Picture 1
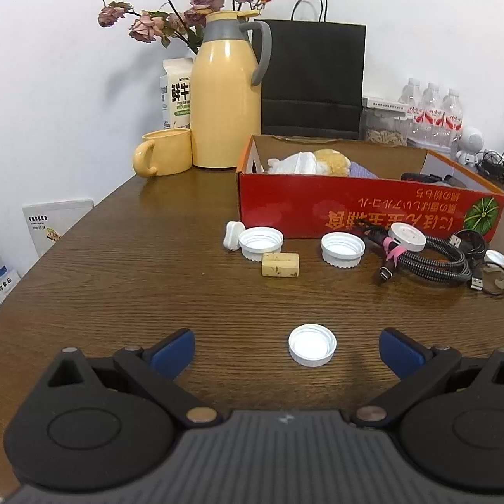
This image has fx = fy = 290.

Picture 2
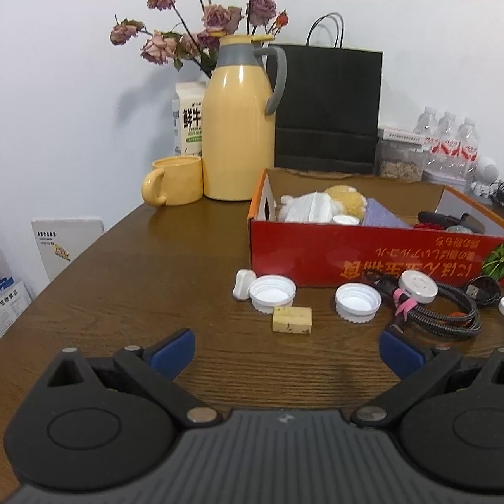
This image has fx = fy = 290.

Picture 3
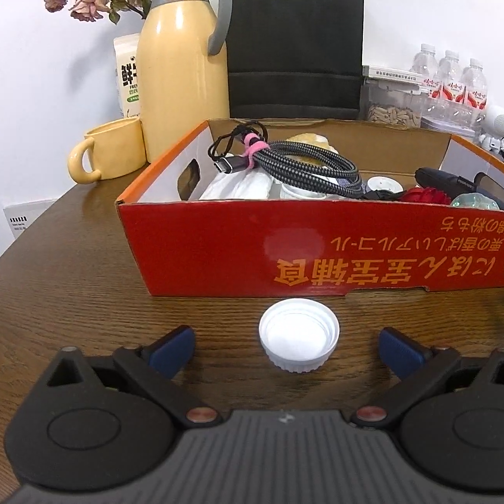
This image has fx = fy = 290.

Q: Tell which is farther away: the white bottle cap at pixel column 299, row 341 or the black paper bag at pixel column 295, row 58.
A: Probably the black paper bag.
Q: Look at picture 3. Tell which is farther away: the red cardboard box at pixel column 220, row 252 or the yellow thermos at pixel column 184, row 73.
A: Looks like the yellow thermos.
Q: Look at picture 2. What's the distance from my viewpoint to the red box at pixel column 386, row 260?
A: The camera is 26.9 cm from the red box at pixel column 386, row 260.
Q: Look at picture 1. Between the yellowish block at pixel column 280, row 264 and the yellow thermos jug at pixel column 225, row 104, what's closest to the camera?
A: Looks like the yellowish block.
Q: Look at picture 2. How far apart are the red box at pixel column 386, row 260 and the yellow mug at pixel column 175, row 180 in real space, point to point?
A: roughly 37.9 cm
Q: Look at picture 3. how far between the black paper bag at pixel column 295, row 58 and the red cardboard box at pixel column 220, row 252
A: I'd say 43.2 cm.
